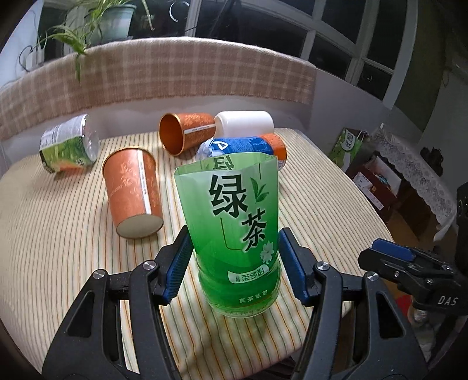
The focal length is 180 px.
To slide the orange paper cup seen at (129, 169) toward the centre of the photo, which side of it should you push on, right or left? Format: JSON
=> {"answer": "left"}
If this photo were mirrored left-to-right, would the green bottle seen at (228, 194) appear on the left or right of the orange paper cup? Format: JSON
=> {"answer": "left"}
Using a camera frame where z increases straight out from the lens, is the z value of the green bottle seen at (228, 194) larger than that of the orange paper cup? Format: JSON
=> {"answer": "no"}
